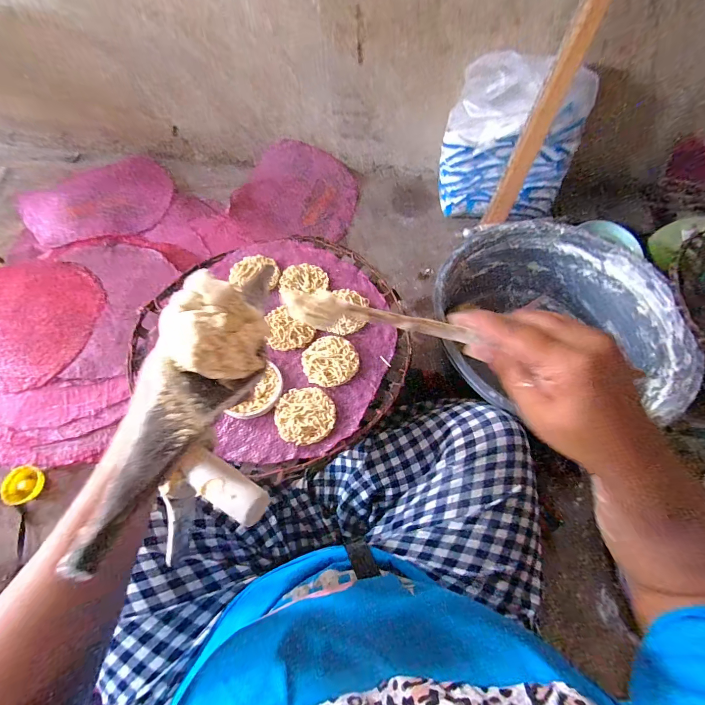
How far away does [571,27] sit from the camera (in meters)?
0.522

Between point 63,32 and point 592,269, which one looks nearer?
point 592,269

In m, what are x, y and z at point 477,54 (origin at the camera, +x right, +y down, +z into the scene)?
(0.260, -0.621, 0.727)

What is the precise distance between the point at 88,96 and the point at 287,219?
0.623 metres

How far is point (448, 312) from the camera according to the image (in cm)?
69.2

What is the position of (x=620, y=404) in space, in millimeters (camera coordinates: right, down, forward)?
(137, 27, 178)

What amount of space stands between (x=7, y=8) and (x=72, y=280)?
1.992 feet

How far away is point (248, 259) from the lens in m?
0.564

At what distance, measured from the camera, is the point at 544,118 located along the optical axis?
626 millimetres

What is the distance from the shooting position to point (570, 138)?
2.442ft

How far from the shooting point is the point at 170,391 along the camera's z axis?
202 mm

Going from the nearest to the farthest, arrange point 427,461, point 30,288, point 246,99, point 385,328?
point 427,461
point 385,328
point 30,288
point 246,99

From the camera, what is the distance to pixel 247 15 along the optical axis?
0.727 meters

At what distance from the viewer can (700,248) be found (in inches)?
24.93

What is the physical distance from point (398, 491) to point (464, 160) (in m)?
0.747

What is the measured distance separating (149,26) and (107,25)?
0.102 m

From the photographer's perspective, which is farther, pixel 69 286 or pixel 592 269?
pixel 69 286

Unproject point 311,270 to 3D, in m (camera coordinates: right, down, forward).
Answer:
(-0.066, -0.132, 0.559)

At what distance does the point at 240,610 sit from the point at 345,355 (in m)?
0.313

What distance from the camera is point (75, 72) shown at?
869 millimetres

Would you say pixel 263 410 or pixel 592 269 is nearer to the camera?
pixel 263 410

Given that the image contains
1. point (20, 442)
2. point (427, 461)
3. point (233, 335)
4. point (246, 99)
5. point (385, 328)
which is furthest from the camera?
point (246, 99)

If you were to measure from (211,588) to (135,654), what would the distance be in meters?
0.086
